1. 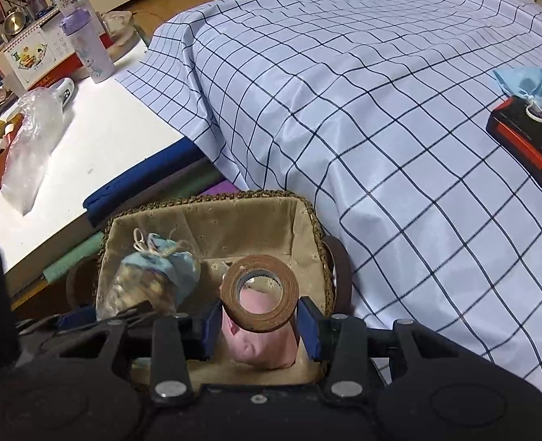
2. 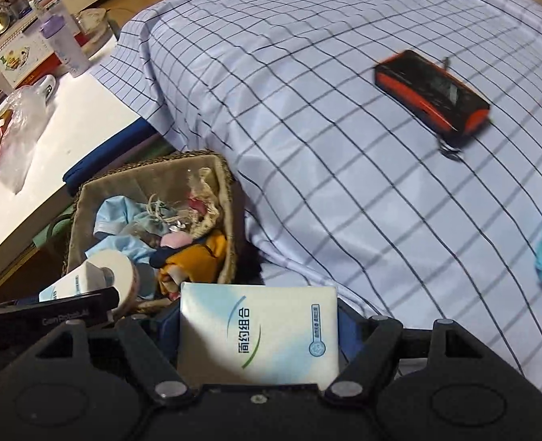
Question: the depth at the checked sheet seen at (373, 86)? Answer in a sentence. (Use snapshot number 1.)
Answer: The distance from the camera to the checked sheet seen at (373, 86) is 260mm.

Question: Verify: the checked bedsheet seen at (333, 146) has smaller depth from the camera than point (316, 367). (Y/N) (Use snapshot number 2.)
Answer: N

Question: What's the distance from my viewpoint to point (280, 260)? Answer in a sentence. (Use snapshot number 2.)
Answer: Measured from the camera, point (280, 260) is 276mm away.

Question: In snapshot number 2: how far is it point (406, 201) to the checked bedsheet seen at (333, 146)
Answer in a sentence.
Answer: The distance separating point (406, 201) and the checked bedsheet seen at (333, 146) is roughly 81mm.

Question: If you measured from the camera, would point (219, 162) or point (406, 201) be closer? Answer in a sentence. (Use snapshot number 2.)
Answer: When point (219, 162) and point (406, 201) are compared by distance to the camera, the closer is point (406, 201).

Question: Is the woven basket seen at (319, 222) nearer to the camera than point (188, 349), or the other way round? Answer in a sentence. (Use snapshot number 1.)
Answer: Of point (188, 349) and the woven basket seen at (319, 222), the shallower in depth is point (188, 349).

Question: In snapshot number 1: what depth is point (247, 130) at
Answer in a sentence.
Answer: Measured from the camera, point (247, 130) is 335mm away.

